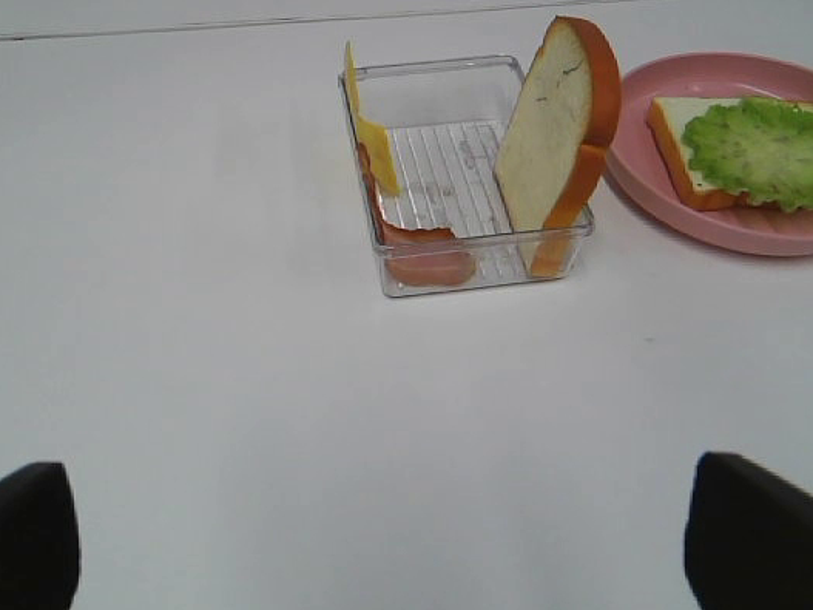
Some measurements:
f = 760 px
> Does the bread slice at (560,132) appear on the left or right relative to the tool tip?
Right
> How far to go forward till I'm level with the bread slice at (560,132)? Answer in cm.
35 cm
